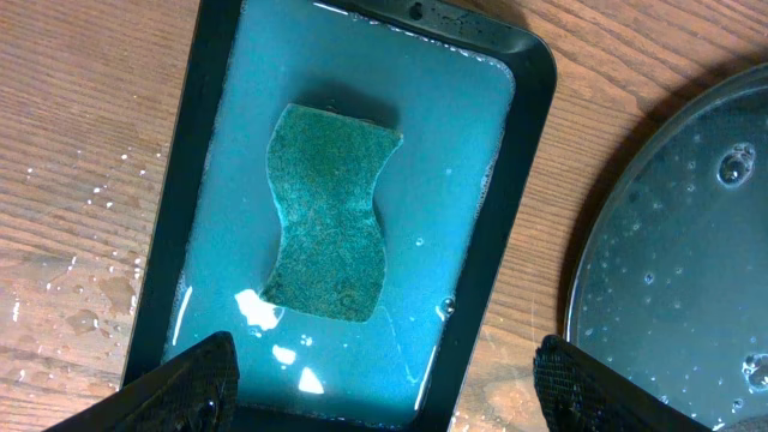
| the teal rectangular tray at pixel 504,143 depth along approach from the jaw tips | 17.3 cm |
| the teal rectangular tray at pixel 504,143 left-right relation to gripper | Right |
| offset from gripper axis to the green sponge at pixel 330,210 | Left 3.1 cm, down 2.1 cm |
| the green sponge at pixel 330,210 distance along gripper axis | 12.9 cm |
